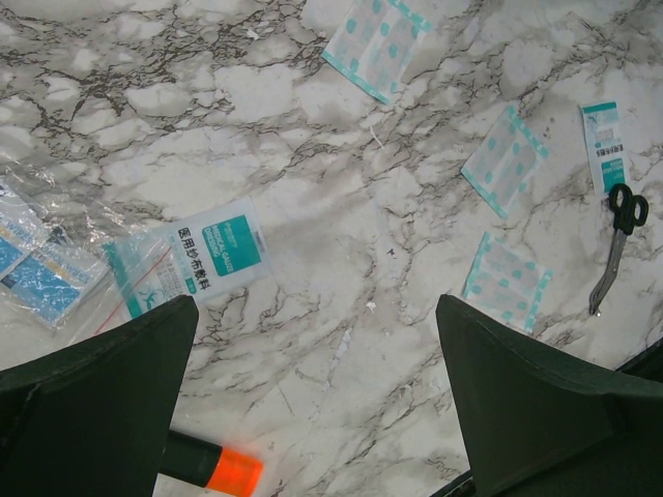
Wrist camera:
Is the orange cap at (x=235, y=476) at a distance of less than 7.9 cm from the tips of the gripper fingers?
Nope
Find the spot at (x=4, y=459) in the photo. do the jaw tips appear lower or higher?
Higher
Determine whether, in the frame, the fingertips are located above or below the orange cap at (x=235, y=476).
Above
